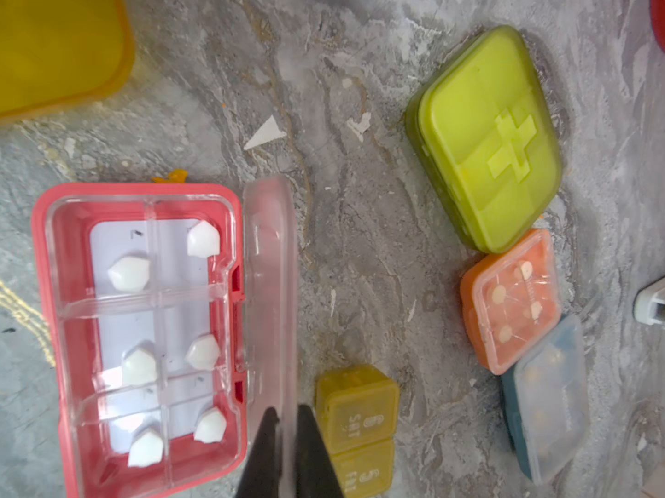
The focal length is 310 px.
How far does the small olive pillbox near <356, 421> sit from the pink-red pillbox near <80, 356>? I get 12 cm.
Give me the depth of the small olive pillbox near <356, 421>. 15 cm from the camera.
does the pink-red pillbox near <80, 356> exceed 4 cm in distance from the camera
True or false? True
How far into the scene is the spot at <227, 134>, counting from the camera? Around 12 cm.
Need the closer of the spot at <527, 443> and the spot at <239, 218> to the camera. I'd say the spot at <239, 218>.
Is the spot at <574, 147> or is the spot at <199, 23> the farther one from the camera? The spot at <574, 147> is deeper.
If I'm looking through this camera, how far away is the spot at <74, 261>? Depth: 10 cm.
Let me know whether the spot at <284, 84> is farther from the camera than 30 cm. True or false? False
